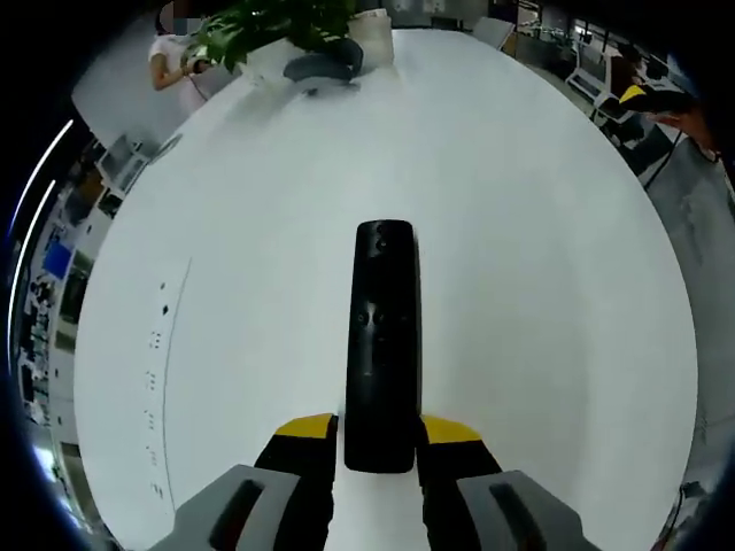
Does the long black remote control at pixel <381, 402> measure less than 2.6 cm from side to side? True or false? False.
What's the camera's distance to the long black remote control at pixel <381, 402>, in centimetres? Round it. Around 11 cm.
